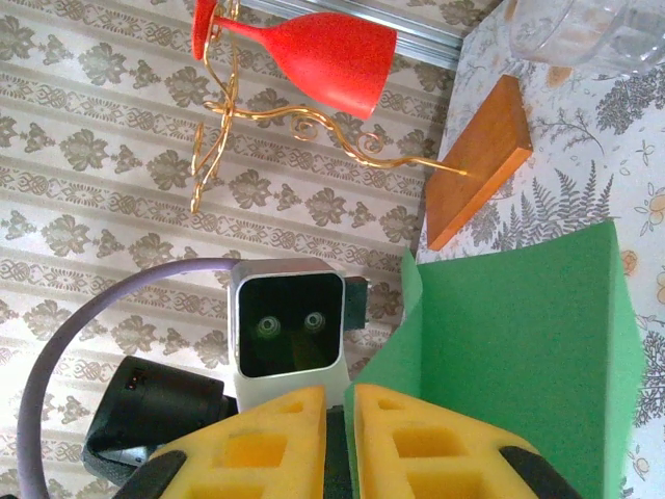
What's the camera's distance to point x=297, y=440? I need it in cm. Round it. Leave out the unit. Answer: 7
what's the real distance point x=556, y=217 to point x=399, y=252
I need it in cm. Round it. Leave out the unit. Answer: 39
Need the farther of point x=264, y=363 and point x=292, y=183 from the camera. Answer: point x=292, y=183
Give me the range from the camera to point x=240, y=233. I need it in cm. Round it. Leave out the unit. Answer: 70
